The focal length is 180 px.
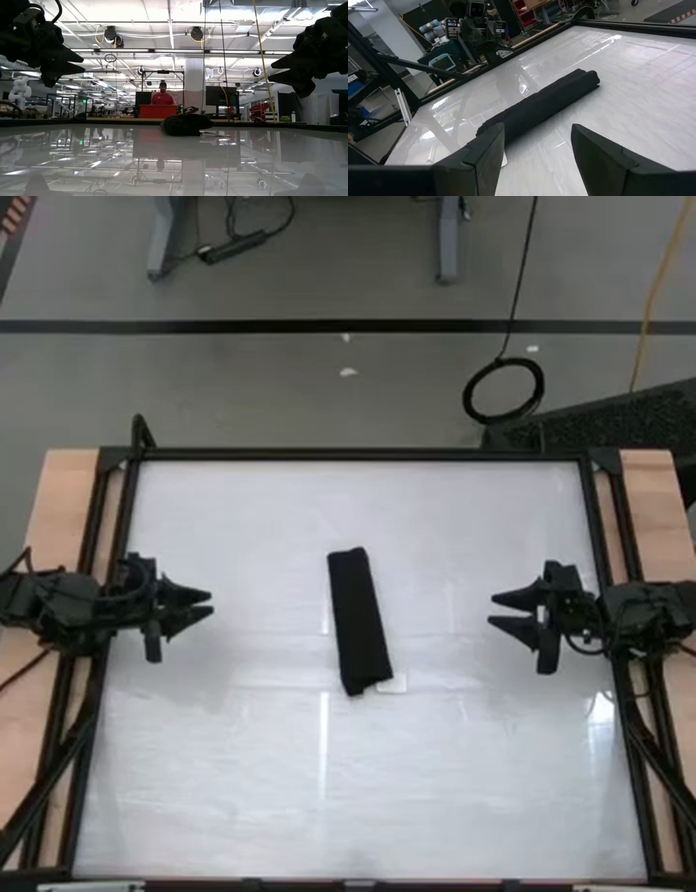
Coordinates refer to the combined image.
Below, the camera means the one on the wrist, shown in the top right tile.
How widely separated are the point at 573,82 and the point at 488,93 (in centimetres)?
30.0

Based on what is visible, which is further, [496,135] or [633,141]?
[633,141]

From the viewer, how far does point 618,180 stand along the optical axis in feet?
0.203

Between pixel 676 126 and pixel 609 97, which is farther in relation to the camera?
pixel 609 97

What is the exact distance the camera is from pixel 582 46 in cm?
53.1

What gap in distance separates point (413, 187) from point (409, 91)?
746 millimetres

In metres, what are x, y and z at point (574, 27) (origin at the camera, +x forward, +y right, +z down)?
(0.710, 0.212, -0.288)

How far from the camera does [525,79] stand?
519 millimetres

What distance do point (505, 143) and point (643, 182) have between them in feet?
0.909

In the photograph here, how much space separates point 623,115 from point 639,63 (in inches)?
5.97

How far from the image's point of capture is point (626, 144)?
231mm

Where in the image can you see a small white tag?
(504,159)

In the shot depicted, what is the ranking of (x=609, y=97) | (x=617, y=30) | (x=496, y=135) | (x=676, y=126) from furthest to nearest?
1. (x=617, y=30)
2. (x=609, y=97)
3. (x=676, y=126)
4. (x=496, y=135)

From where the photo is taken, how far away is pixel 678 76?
0.285 m

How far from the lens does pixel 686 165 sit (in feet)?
0.610

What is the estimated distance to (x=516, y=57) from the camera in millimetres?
722

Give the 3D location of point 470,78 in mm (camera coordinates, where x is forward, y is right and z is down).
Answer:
(711, -212, -82)

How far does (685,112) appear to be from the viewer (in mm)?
232
